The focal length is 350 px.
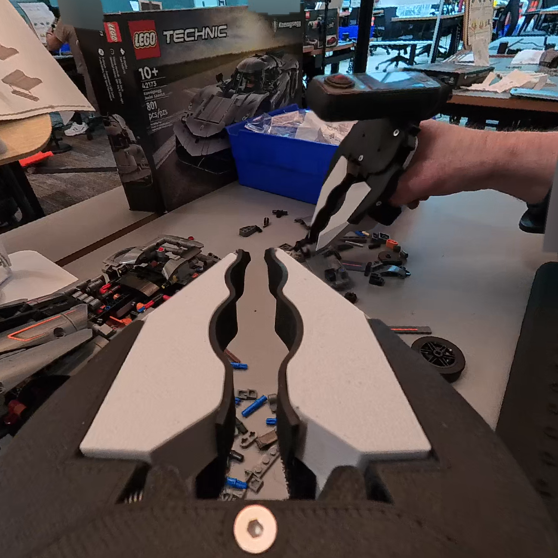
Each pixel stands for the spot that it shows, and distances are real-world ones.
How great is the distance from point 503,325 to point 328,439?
0.35 metres

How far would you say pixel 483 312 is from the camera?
36.5cm

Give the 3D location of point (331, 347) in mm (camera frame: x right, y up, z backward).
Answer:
(13, -17, -86)

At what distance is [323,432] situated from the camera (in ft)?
0.22

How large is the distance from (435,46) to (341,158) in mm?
5461

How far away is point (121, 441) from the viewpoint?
0.203 feet

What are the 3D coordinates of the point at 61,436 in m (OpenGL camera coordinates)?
(-0.042, -0.030, -0.062)

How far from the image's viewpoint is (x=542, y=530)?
54 mm

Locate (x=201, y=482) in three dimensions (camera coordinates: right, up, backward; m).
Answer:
(-0.053, -0.137, -0.227)

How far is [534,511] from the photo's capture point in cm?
5.6

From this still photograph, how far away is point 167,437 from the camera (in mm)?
63

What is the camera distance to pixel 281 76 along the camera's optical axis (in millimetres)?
665

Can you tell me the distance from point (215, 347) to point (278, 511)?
0.04 meters

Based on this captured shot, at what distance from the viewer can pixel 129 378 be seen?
7.5cm

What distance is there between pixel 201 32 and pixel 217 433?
593mm

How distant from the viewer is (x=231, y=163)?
65.0 centimetres
